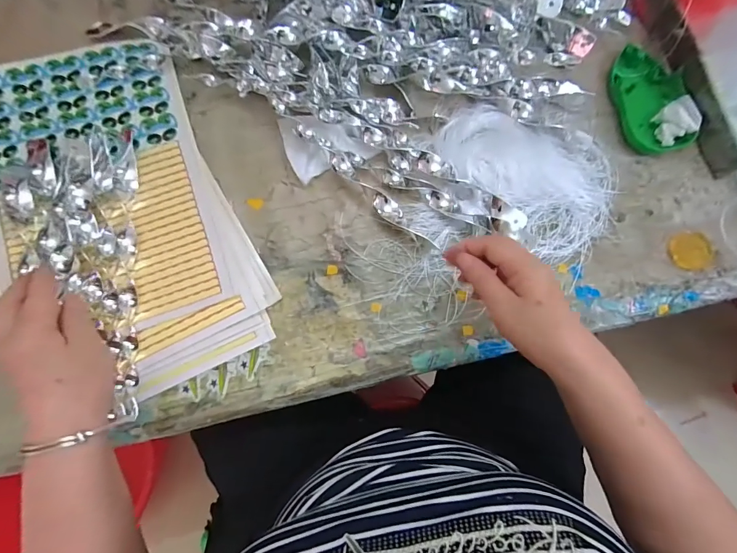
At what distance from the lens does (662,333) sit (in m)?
1.240

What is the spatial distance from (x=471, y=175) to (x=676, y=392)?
4.395 feet

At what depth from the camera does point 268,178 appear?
1.390ft

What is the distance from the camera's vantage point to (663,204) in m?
0.419

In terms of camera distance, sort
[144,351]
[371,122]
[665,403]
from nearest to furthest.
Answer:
[144,351] < [371,122] < [665,403]

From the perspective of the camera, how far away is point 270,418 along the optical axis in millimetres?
503

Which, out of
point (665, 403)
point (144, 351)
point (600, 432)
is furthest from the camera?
point (665, 403)

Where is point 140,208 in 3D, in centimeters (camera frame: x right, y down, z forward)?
(-23.9, -7.1, 40.0)

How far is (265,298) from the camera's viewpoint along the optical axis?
389 millimetres

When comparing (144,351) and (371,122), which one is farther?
(371,122)

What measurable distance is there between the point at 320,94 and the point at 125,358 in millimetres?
334

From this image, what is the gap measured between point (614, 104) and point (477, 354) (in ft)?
1.135

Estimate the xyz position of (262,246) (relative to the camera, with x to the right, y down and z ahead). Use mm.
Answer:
(-114, -32, 406)

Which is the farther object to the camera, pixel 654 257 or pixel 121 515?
pixel 654 257

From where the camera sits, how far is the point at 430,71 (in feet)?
1.322

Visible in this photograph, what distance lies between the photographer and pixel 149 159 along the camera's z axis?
0.413 meters

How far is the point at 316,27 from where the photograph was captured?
42.4cm

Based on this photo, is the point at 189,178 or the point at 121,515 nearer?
the point at 121,515

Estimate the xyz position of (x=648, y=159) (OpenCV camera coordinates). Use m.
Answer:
(0.335, -0.140, 0.428)

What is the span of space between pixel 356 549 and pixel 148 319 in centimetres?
29.7

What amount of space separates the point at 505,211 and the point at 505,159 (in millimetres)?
59

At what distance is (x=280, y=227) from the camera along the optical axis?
0.412 metres

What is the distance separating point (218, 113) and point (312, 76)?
0.393 feet
